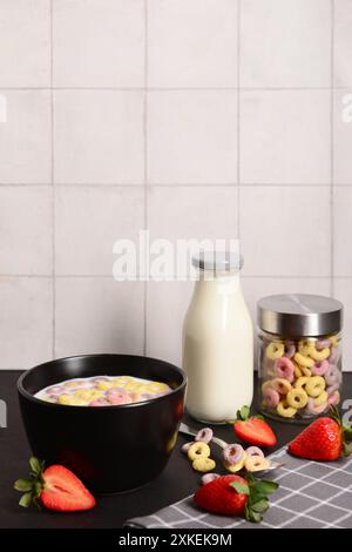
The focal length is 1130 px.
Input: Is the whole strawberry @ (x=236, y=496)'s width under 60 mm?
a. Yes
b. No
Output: a
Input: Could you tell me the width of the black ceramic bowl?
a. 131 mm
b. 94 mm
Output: a
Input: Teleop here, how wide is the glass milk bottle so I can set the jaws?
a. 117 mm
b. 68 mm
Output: b
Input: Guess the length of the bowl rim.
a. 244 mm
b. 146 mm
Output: b
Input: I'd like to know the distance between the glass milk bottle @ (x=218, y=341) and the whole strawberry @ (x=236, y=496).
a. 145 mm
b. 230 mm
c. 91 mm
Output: b
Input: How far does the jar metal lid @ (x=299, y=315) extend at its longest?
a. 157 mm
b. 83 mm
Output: b
